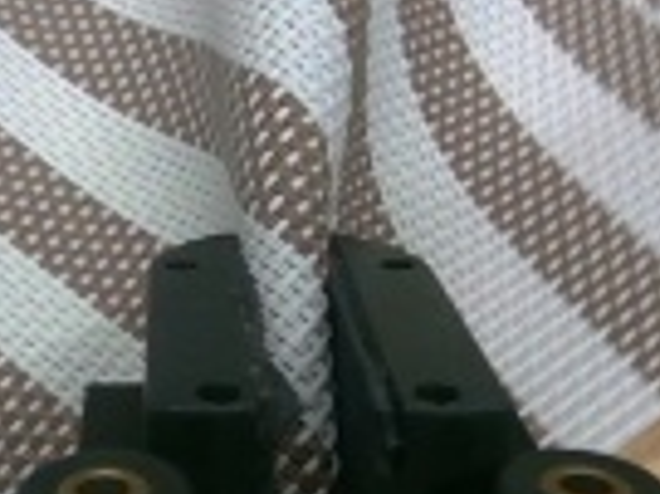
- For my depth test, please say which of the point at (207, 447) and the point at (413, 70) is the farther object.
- The point at (413, 70).
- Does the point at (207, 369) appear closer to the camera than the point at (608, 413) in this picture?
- Yes.
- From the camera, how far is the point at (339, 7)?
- About 12.3 centimeters.
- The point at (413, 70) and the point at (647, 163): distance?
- About 3.3 centimeters.
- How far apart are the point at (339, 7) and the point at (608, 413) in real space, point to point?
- About 5.6 centimeters.
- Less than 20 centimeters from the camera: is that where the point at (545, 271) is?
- Yes.
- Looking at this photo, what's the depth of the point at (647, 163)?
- About 14.6 centimeters.
